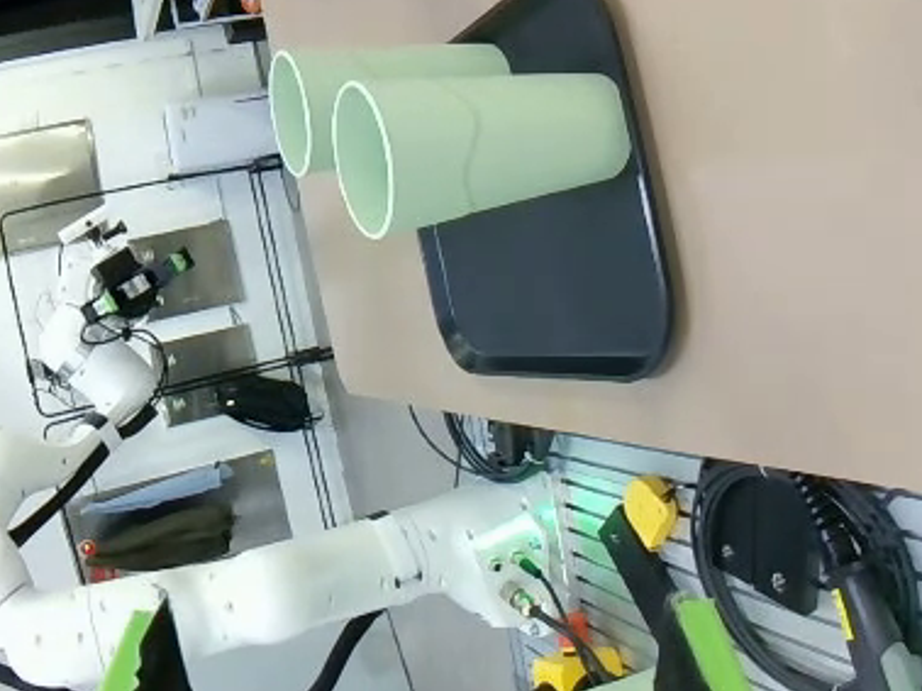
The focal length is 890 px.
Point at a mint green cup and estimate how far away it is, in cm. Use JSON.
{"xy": [428, 147], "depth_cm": 43.7}
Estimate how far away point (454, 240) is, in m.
0.755
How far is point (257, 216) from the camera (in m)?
4.379
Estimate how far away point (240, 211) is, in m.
4.355
